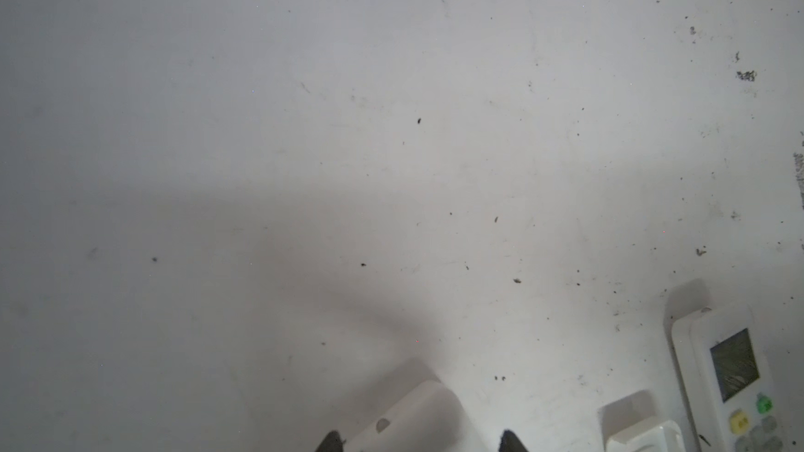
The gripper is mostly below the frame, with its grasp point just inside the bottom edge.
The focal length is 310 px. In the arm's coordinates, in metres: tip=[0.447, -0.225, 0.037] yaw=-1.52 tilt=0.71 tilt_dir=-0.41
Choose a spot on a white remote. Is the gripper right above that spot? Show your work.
White remote: at (724, 367)
Where the gripper would land: (405, 435)
Offset right in the picture: about 0.171 m
Offset up in the picture: about 0.012 m
Picture right, in the arm's axes = (cos(yaw), sin(yaw)) = (cos(-1.52), sin(-1.52)) = (0.051, -0.999)
Picture up, in the arm's axes = (-sin(yaw), cos(yaw)) = (0.999, 0.051)
Move = offset right * picture right + offset up * picture up = 0.171 * (0.051, -0.999) + 0.012 * (0.999, 0.051) = (0.021, -0.170) m
Target = tip + move = (0.447, -0.225) + (0.021, -0.170) = (0.468, -0.395) m
Length of the move = sqrt(0.021^2 + (-0.170)^2) = 0.171 m
Lined up (within 0.02 m)? 0.171 >= 0.02, so no
